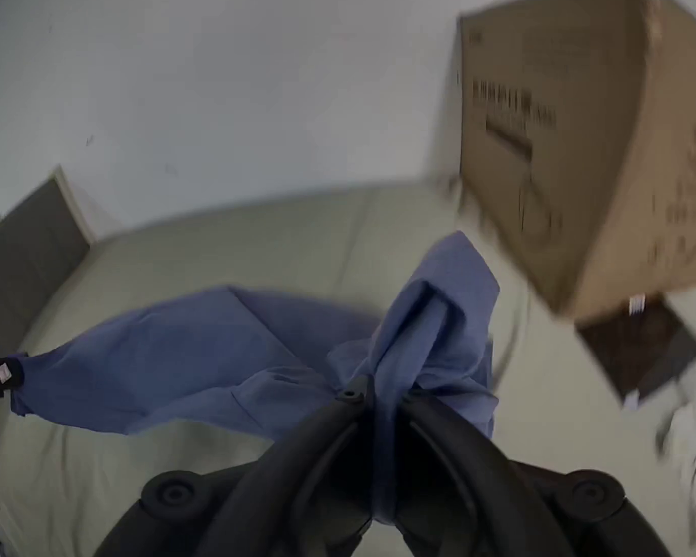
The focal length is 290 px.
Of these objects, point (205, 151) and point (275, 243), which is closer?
point (275, 243)

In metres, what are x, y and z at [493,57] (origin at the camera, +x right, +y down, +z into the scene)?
(0.283, -0.443, 0.410)

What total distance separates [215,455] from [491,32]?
852mm

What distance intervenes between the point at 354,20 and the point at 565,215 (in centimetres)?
66.5

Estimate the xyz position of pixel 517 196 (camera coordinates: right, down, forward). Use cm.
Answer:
(31.6, -15.3, 46.2)

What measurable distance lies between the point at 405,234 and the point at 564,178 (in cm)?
32.8

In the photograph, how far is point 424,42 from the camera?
1.815 feet

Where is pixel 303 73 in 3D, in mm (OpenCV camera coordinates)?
(-130, -531, 624)

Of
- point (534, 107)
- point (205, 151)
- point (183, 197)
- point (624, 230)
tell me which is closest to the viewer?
point (624, 230)

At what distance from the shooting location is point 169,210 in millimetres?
899

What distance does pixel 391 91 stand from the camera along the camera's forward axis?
654 mm

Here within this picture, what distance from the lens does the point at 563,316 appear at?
0.354 m

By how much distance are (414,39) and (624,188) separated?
2.090 ft

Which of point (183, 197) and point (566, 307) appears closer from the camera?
point (566, 307)

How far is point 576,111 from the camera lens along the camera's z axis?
0.792 ft

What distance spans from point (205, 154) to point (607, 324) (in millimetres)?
1066

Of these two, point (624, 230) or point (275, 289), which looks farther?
point (275, 289)

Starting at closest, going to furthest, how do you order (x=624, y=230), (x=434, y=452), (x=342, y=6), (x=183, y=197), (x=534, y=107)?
(x=434, y=452) → (x=624, y=230) → (x=534, y=107) → (x=342, y=6) → (x=183, y=197)

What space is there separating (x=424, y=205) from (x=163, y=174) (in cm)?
84.3

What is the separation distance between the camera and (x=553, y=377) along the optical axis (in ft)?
0.979

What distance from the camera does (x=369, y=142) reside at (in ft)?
2.483

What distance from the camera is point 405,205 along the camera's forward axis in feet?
2.194

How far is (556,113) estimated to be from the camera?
286mm
